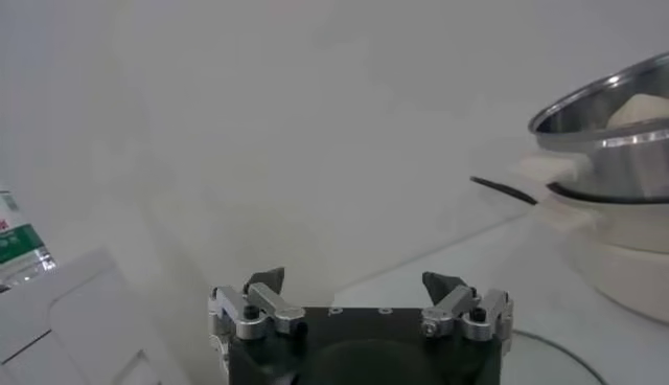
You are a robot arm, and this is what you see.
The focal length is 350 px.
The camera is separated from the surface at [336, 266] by 726 mm.
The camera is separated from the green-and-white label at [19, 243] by 508 mm.
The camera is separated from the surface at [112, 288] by 604 mm.
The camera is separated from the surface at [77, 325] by 531 mm.
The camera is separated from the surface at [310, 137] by 658 mm.
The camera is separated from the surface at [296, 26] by 609 mm.
